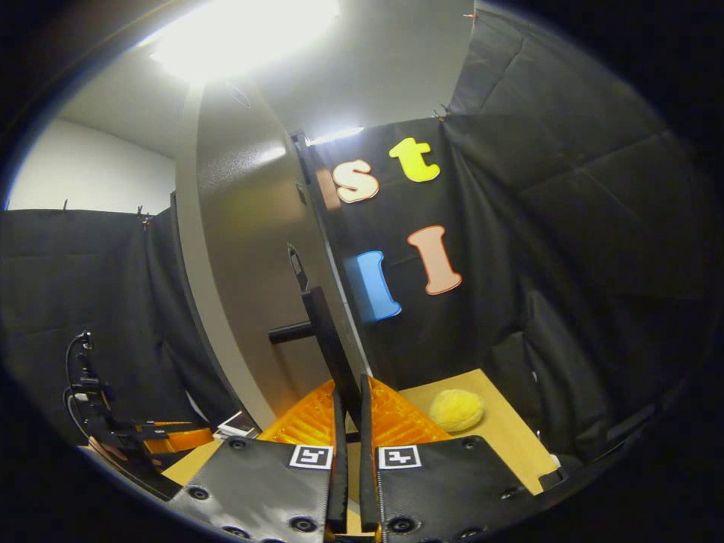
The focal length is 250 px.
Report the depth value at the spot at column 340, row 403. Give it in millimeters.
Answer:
102 millimeters
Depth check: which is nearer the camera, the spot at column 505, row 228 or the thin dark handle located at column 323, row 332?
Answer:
the thin dark handle located at column 323, row 332
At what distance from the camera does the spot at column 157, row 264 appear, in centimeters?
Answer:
89.0 centimeters
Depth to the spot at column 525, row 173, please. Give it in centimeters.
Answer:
51.3 centimeters
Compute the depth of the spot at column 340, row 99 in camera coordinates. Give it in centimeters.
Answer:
98.4 centimeters
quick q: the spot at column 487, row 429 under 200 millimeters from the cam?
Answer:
no
